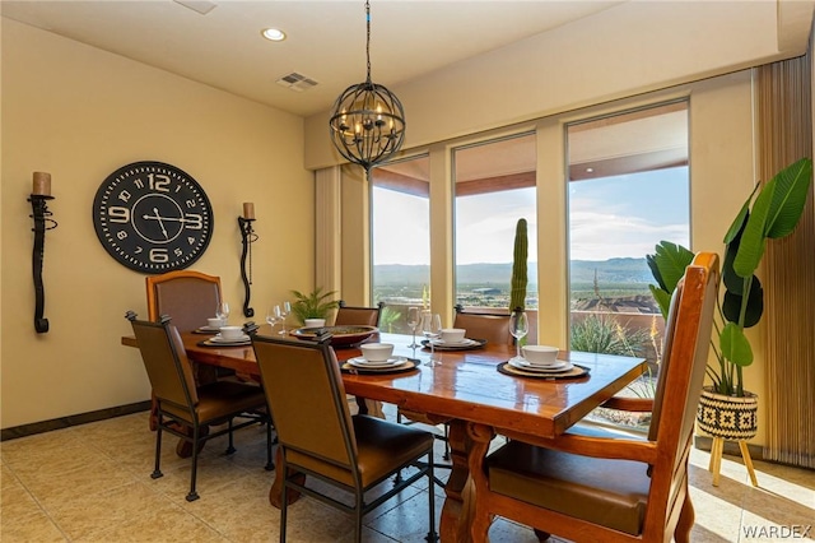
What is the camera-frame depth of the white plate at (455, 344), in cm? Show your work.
Edge pixels: (431, 343), (479, 342)
Real span across the view: about 26.8 cm
Apparent span = sqrt((479 - 431)^2 + (343 - 342)^2) = 48 px
Focal length: about 440 px
Distance = focal length * real span / apparent span = 440 * 26.8 / 48 = 245.7 cm
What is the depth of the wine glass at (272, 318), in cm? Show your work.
Edge pixels: (273, 306), (274, 331)
Real span across the view: about 16.8 cm
Apparent span = sqrt((274 - 273)^2 + (331 - 306)^2) = 25 px
Distance = focal length * real span / apparent span = 440 * 16.8 / 25 = 295.7 cm
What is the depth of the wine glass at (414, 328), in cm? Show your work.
Edge pixels: (414, 307), (414, 349)
Real span across the view: about 22.4 cm
Apparent span = 349 - 307 = 42 px
Distance = focal length * real span / apparent span = 440 * 22.4 / 42 = 234.7 cm
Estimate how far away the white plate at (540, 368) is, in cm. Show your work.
Edge pixels: (507, 362), (573, 368)
Real span across the view: about 27.7 cm
Apparent span = sqrt((573 - 507)^2 + (368 - 362)^2) = 66 px
Distance = focal length * real span / apparent span = 440 * 27.7 / 66 = 184.7 cm
